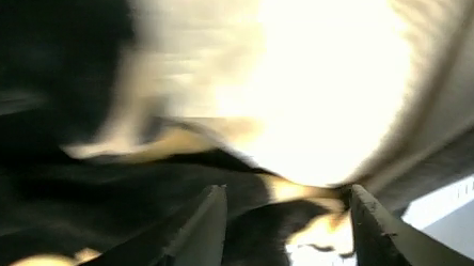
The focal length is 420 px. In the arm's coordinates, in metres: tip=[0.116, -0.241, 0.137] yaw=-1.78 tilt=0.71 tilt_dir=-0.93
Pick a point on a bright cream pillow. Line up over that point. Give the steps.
Bright cream pillow: pixel (329, 57)
Spot straight below the gripper: (237, 157)
Gap right in the picture ≈ 0.036 m
Gap up in the picture ≈ 0.043 m
Picture right, in the arm's axes = (cos(yaw), sin(yaw)) = (cos(-1.78), sin(-1.78)) = (-0.208, -0.978)
Picture up, in the arm's axes = (-sin(yaw), cos(yaw)) = (0.978, -0.208)
Move = gap right × picture right + gap up × picture up = 0.036 × (-0.208, -0.978) + 0.043 × (0.978, -0.208) = (0.035, -0.044) m
New position = tip + move = (0.116, -0.241) + (0.035, -0.044) = (0.151, -0.285) m
Length of the move = √(0.035² + (-0.044)²) = 0.056 m
Lined up before the move (within 0.02 m)? 0.056 ≥ 0.02, so no
